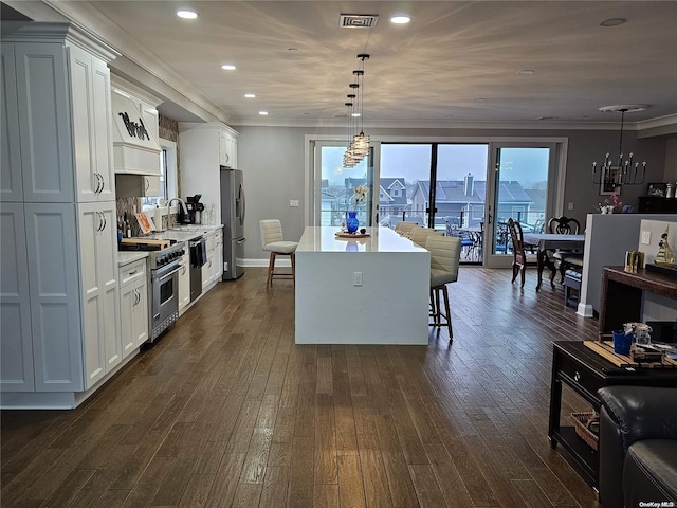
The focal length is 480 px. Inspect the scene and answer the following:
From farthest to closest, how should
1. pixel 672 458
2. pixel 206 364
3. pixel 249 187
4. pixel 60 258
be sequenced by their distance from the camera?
1. pixel 249 187
2. pixel 206 364
3. pixel 60 258
4. pixel 672 458

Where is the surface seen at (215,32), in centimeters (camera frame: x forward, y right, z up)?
(373, -95, 171)

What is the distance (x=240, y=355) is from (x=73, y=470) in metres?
1.81

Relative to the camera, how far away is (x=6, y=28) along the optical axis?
108 inches

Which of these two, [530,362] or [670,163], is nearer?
[530,362]

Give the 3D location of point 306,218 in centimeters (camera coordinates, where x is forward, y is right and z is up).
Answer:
(885, -59, 65)

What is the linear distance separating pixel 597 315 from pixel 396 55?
3.81 meters

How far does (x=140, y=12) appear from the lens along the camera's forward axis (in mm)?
3324

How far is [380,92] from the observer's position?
6098mm

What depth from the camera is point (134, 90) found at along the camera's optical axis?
4645 millimetres

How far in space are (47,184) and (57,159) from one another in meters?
0.17

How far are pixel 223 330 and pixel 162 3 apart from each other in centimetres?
298

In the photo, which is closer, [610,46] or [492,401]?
[492,401]

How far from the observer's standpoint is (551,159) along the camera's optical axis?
907 cm

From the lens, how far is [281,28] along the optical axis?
362cm

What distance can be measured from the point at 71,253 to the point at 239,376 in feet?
4.84

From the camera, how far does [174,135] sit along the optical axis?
704 cm

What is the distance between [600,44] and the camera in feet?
13.0

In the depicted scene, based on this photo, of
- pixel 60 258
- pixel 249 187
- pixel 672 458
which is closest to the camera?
pixel 672 458

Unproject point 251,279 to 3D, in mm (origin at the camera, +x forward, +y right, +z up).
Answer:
(7758, -1399, -415)

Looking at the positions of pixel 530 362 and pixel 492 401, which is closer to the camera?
pixel 492 401

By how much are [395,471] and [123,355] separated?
2.34 metres

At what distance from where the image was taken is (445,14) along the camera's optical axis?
3301 mm
